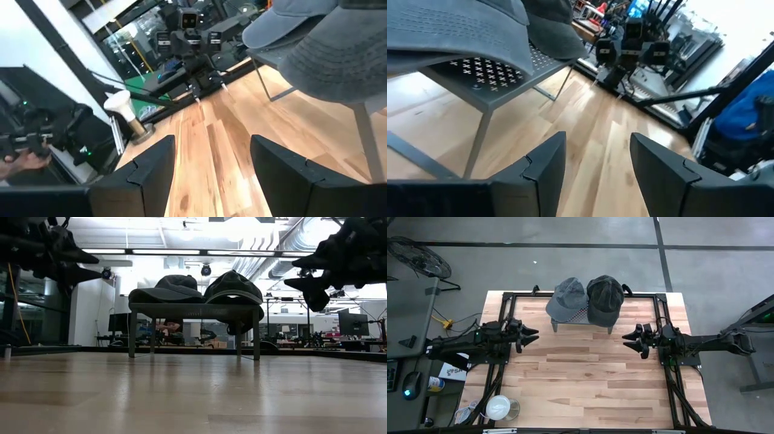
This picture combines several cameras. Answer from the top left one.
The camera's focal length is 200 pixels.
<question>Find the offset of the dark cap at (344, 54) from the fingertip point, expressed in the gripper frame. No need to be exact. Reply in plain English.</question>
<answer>4 inches to the right, 2 inches up and 2 inches forward in the gripper frame.</answer>
